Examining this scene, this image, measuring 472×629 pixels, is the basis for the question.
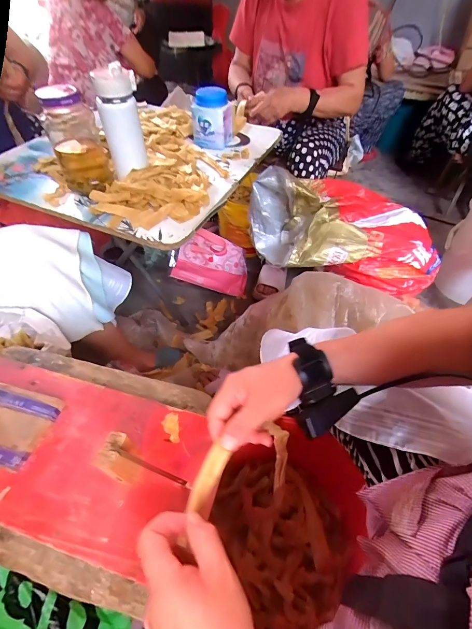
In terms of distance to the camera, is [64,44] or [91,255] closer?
[91,255]

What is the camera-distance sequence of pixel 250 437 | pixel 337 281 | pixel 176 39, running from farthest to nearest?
pixel 176 39, pixel 337 281, pixel 250 437

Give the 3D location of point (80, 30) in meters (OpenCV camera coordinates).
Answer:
(-0.625, -1.142, 1.243)

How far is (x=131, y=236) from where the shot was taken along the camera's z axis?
562 millimetres

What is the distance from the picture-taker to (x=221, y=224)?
1.20 metres

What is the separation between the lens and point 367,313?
67.1cm

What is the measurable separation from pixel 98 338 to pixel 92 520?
1.741 ft

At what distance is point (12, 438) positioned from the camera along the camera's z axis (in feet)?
1.18

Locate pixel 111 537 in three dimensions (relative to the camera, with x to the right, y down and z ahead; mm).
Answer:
(-127, 228, 315)

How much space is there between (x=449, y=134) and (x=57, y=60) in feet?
5.33

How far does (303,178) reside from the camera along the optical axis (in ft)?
3.02

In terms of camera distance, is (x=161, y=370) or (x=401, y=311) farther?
(x=161, y=370)

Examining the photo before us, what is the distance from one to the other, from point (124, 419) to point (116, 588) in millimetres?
163

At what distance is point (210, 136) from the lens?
0.77m

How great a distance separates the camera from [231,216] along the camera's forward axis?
1.11 m

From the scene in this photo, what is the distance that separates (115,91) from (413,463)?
0.74 metres

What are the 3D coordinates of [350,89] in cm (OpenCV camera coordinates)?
(33.0, -65.0, 89.2)

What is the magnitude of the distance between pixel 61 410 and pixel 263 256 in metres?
0.72

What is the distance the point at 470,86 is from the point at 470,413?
4.223ft

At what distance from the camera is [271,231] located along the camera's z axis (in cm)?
96.6

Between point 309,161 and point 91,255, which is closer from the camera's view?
point 91,255

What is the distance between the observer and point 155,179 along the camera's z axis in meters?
0.62

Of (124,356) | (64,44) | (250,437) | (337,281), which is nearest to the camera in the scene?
(250,437)
